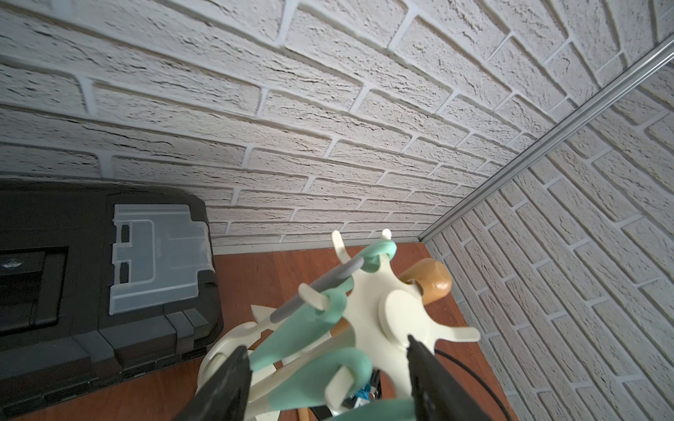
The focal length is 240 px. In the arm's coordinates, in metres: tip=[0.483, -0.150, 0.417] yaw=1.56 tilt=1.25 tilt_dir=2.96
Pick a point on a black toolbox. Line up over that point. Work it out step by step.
Black toolbox: at (91, 273)
Going straight down, the gripper lands at: (236, 408)
Offset right in the image ≈ -0.175 m
Offset up in the image ≈ 0.100 m
Image right, in the arm's axes = (cos(yaw), sin(yaw)) = (cos(1.56), sin(1.56)) = (0.011, 1.000)
Image up, in the arm's axes = (-sin(yaw), cos(yaw)) = (-1.000, 0.011)
Move = offset right · image right + offset up · image up = -0.175 · (0.011, 1.000) + 0.100 · (-1.000, 0.011) = (-0.102, -0.174) m
Target = tip + move = (0.483, -0.150) + (-0.102, -0.174) = (0.381, -0.324) m
Length of the move = √((-0.102)² + (-0.174)²) = 0.202 m
Lined up to begin with (within 0.02 m)? 0.202 ≥ 0.02, so no
